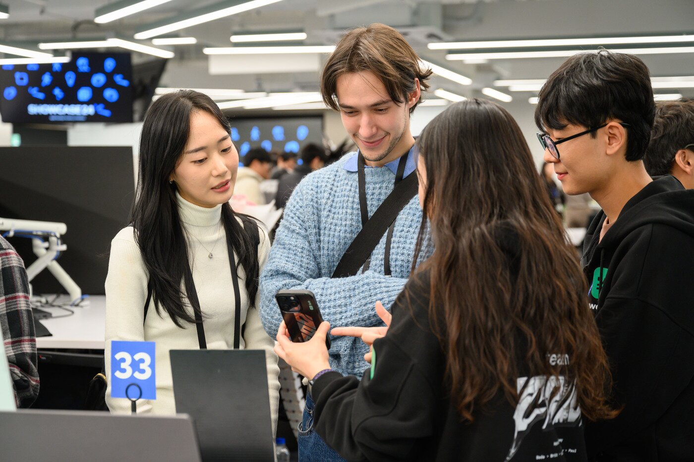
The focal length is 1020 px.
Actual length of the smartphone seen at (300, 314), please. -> 0.14 meters
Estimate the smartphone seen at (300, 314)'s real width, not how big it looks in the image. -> 0.07 meters
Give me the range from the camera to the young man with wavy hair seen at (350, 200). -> 2.27 meters
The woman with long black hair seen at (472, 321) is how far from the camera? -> 1.76 meters
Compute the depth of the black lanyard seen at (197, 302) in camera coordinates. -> 2.34 meters
